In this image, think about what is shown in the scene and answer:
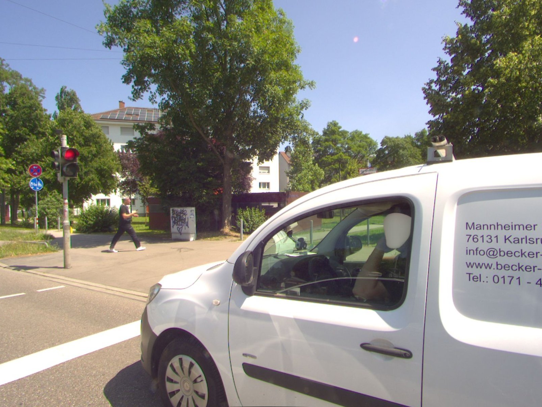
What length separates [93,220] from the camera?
63.3 ft

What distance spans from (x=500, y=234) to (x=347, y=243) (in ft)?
6.40

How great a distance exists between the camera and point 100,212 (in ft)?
64.0

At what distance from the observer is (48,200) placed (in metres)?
25.4

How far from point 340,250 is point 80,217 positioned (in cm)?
2004

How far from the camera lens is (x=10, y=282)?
7064 millimetres

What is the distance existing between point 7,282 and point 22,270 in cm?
169

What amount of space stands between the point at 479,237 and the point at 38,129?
4101 cm

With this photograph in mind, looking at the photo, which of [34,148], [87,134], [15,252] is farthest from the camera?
[34,148]

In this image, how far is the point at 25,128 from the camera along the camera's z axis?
32.2 m

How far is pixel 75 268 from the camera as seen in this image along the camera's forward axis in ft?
28.0

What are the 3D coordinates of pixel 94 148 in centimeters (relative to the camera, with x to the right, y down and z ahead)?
(-1534, -464, 2875)

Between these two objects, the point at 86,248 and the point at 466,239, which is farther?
the point at 86,248

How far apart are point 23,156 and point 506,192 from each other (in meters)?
40.5

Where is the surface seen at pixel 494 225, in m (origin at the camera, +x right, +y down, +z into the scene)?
(0.97, 0.09, 1.47)

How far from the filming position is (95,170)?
94.0 feet

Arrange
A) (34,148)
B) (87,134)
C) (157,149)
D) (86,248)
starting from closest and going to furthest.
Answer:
(86,248) → (157,149) → (87,134) → (34,148)

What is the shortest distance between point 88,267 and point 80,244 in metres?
5.48

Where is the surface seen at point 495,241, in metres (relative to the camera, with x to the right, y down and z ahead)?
(0.95, 0.15, 1.42)

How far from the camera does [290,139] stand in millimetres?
19400

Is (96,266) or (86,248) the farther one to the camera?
(86,248)

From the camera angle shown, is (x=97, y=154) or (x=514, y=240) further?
(x=97, y=154)

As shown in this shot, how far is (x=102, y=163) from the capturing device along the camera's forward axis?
29.2 meters
